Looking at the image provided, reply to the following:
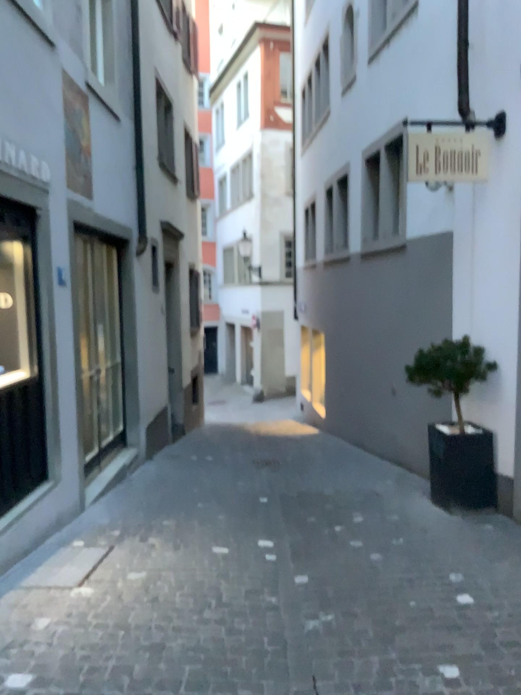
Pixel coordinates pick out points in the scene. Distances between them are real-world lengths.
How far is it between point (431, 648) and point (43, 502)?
9.59 ft

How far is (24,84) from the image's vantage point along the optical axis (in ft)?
13.7

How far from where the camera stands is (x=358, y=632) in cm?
280

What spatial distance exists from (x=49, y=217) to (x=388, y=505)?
11.8 ft

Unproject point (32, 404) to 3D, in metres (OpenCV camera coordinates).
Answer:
(-1.67, 0.48, 4.33)

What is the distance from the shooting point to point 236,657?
258cm

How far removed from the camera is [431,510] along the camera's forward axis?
4742 millimetres

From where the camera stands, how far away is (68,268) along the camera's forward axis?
4793 mm

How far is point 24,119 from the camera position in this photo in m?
4.14

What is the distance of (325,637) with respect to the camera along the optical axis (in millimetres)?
2758

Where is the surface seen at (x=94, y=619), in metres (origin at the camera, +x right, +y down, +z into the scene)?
(-0.82, 1.39, 2.92)

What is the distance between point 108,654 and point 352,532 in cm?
220

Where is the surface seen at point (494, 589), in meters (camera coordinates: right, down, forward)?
(1.29, 1.37, 3.22)

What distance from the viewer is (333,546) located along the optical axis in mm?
4062

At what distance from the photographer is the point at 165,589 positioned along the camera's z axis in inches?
130

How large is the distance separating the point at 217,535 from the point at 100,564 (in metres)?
0.93
